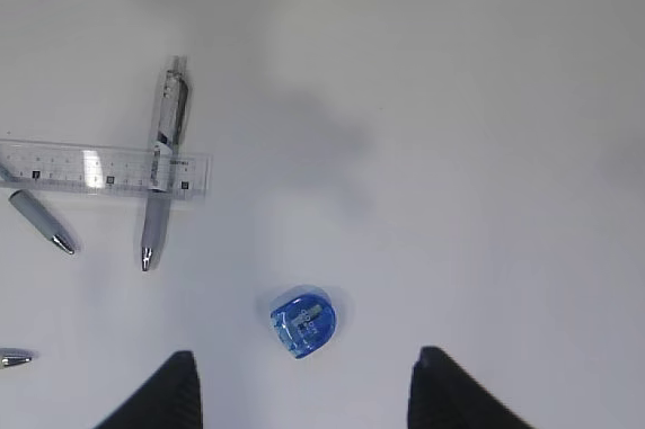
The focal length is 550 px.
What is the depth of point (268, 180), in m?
0.39
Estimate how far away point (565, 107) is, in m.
0.39
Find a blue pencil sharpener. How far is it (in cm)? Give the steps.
Position in the image: (306, 321)
Edges: (279, 338), (332, 308)
Size in pixels = √((332 - 279)² + (338 - 308)²) = 61 px
Real size ≈ 4.0 cm
Depth = focal length × real size / size in pixels = 550 × 4.0 / 61 = 36.1 cm
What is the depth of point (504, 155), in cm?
38.4
